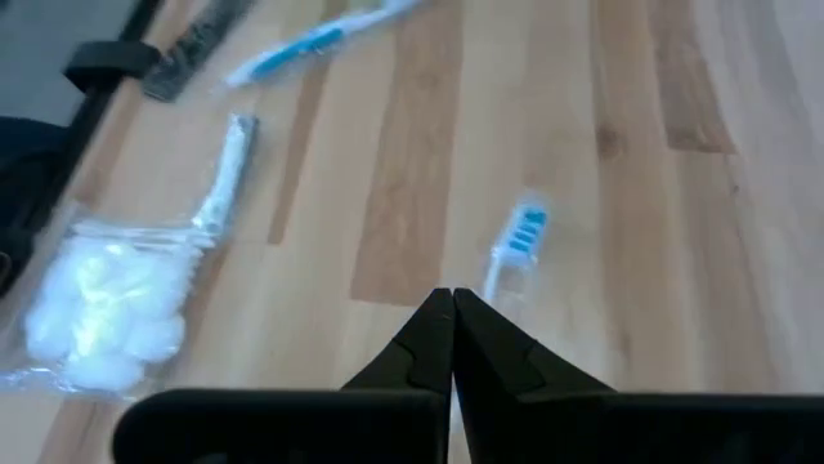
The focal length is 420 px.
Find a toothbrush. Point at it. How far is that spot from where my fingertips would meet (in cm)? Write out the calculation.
Where the fingertips would meet: at (452, 305), depth ≈ 10.9 cm
Toothbrush: at (516, 249), depth ≈ 23.0 cm
Ahead = object depth − fingertip depth = 23.0 − 10.9 = 12.1 cm
Right of the fingertips ≈ 4.7 cm
Down from the fingertips ≈ -1.0 cm
Total distance = √(ahead² + right² + down²) = √(12.1² + 4.7² + (-1.0)²) = 13.0 cm
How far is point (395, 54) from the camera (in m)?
0.291
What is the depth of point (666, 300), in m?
0.216
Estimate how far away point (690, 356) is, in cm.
20.5
